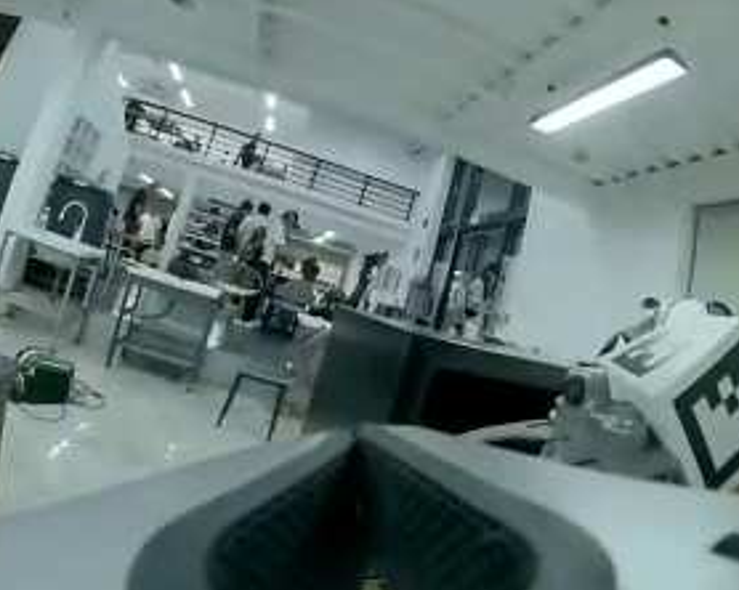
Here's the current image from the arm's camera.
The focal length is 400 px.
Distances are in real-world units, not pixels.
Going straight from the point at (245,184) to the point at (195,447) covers 306 centimetres.
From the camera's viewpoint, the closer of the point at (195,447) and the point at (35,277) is the point at (195,447).
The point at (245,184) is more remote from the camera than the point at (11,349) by 202 centimetres.
